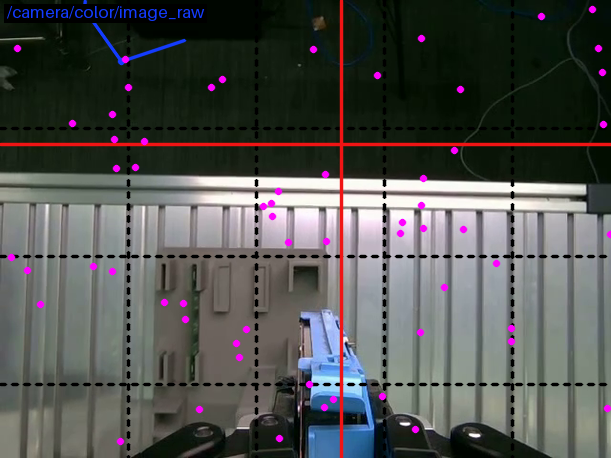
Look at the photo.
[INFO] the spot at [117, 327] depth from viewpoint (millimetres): 456
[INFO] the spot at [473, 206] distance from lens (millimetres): 475
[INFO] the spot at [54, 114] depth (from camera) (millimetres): 1247
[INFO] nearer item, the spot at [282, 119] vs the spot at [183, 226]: spot at [183, 226]
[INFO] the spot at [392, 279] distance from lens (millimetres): 470
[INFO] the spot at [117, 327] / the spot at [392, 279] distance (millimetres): 342
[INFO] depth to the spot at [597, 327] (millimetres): 476
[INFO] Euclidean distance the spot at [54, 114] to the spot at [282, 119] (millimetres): 759
